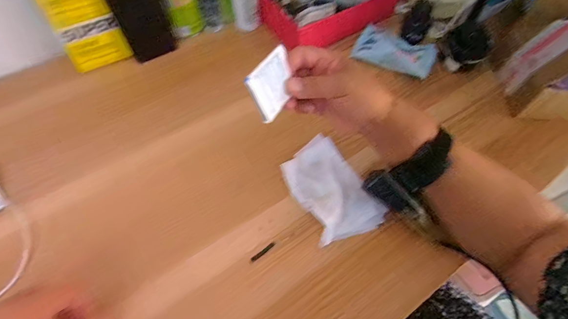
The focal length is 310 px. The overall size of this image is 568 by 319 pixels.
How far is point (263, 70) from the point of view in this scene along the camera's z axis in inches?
10.91

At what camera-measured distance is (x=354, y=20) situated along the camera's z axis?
20.31 inches

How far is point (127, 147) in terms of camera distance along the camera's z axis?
1.878 ft

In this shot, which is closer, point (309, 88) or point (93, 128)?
point (309, 88)

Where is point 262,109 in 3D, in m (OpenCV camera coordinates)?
(-0.019, -0.046, 0.286)

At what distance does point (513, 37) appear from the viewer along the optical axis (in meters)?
0.515

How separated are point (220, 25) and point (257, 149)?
0.797ft

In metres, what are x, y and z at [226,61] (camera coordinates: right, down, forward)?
(-0.104, -0.181, 0.572)

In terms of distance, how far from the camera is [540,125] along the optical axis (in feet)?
2.333

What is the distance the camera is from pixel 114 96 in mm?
547

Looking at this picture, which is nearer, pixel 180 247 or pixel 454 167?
pixel 454 167

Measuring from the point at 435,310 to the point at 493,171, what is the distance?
27.9 centimetres

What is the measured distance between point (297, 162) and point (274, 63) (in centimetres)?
15.4

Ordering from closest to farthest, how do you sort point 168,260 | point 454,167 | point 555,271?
point 555,271, point 454,167, point 168,260

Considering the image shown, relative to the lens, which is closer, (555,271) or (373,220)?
(555,271)

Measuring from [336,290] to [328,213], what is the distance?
0.305 feet

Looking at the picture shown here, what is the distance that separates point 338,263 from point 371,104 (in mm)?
190

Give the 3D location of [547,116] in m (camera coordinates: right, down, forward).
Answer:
(0.583, -0.095, 0.659)

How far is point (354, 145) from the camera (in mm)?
381

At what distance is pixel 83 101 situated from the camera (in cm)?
53.1

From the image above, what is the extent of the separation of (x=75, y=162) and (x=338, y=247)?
1.512 feet

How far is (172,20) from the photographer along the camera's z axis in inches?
19.86

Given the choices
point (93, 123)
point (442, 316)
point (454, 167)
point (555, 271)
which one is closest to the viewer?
point (555, 271)
